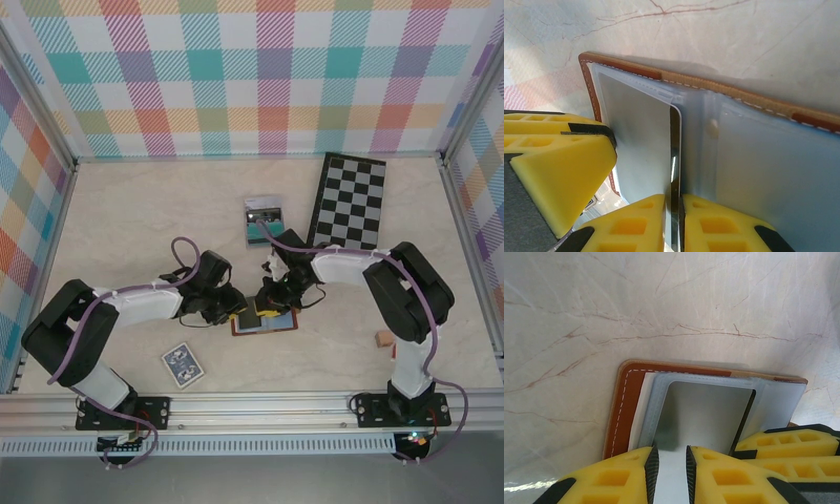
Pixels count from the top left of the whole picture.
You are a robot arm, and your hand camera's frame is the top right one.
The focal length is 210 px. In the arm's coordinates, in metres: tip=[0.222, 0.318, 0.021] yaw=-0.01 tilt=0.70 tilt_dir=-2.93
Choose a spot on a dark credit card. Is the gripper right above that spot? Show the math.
Dark credit card: at (675, 146)
Spot straight below the gripper: (674, 202)
Error right in the picture ~ -0.002 m
Error up in the picture ~ 0.029 m
Picture right, in the arm's axes = (cos(yaw), sin(yaw)) = (cos(-0.01), sin(-0.01)) = (1.000, -0.010)
Picture up, in the arm's axes = (-sin(yaw), cos(yaw)) = (0.010, 1.000)
Move = error right * picture right + error up * picture up = -0.002 * (1.000, -0.010) + 0.029 * (0.010, 1.000) = (-0.002, 0.029) m
Goal = tip + move = (0.222, 0.318) + (-0.002, 0.029) = (0.220, 0.347) m
Distance to move = sqrt((-0.002)**2 + 0.029**2) = 0.029 m
Lined up (within 0.02 m)? 0.029 >= 0.02, so no
